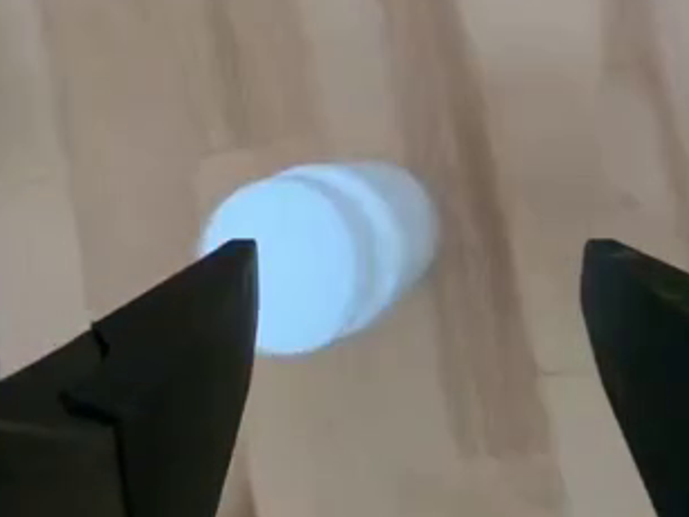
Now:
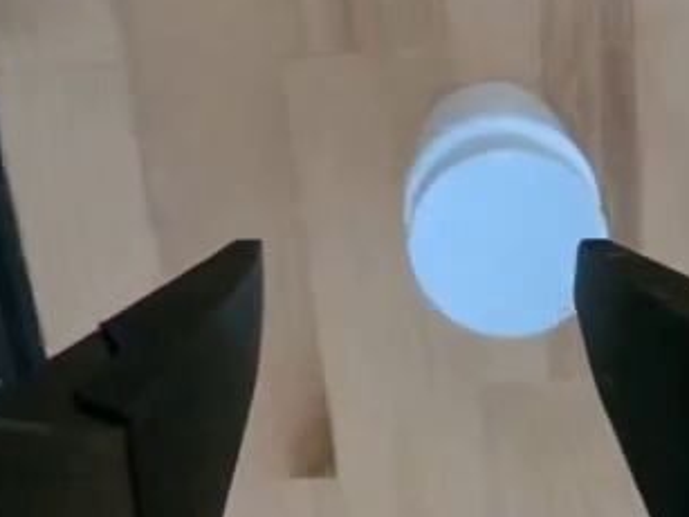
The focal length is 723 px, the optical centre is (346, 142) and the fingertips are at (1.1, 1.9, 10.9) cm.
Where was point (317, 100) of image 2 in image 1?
[220, 190]
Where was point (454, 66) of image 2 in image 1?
[330, 149]
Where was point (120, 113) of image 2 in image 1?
[68, 216]
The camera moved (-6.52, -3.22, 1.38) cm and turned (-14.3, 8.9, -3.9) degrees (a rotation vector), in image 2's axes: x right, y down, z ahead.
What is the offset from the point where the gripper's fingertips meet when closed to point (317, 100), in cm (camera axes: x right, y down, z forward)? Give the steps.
Match in image 1: (220, 190)
Lens distortion: small
With the camera's turn undone = (220, 190) rotated by (14.3, -8.9, 3.9) degrees = (100, -7)
Parallax in x = 100 - 317 = -217 px
Pixels from centre = 100 - 346 = -246 px
Depth = (focal length × move right - pixels from centre × move ahead) / parallax = (723 × (-6.52) - (-246) × 1.38) / (-217) = (-4713.96 - (-339.48)) / (-217) = -4374.48 / (-217) = 20.2 cm
Right of the camera = (x - centre x) × depth / focal length = (317 - 346) × 20.2 / 723 = -0.8 cm
Down from the camera = (y - centre y) × depth / focal length = (100 - 142) × 20.2 / 723 = -1.2 cm
From the fingertips = (right, down, depth) - fingertips = (-0.8, -1.2, 20.2) - (1.1, 1.9, 10.9) = (-1.9, -3.1, 9.3) cm
Between the fingers? no
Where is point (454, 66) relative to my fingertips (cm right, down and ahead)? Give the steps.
Match in image 1: (330, 149)
Lens distortion: small
With the camera's turn undone = (330, 149) rotated by (14.3, -8.9, 3.9) degrees = (220, -42)
Parallax in x = 220 - 454 = -234 px
Pixels from centre = 220 - 346 = -126 px
Depth = (focal length × move right - pixels from centre × move ahead) / parallax = (723 × (-6.52) - (-126) × 1.38) / (-234) = (-4713.96 - (-173.88)) / (-234) = -4540.08 / (-234) = 19.4 cm
Right of the camera = (x - centre x) × depth / focal length = (454 - 346) × 19.4 / 723 = 2.9 cm
Down from the camera = (y - centre y) × depth / focal length = (66 - 142) × 19.4 / 723 = -2.0 cm
From the fingertips = (right, down, depth) - fingertips = (2.9, -2.0, 19.4) - (1.1, 1.9, 10.9) = (1.8, -3.9, 8.5) cm
Between the fingers? no
